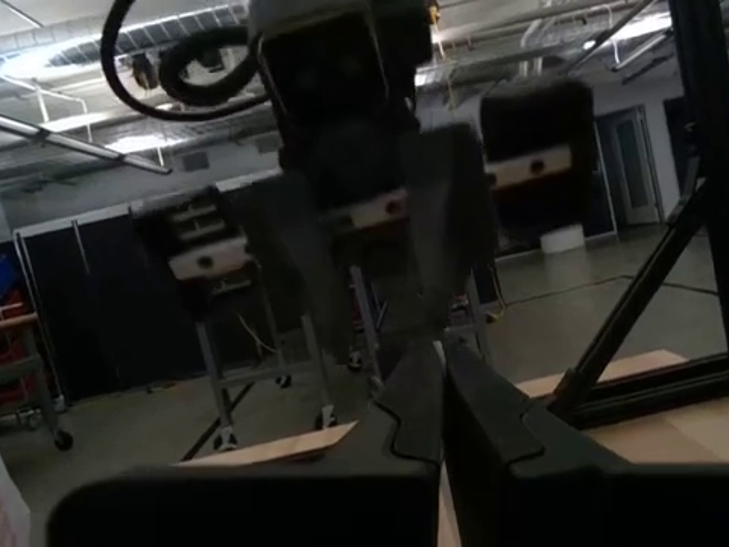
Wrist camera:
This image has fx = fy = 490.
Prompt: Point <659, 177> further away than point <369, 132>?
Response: Yes

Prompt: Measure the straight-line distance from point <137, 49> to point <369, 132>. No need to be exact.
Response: 425 cm

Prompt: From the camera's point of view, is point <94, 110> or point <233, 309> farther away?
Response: Point <94, 110>

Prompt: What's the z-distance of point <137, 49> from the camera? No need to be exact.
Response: 376 cm

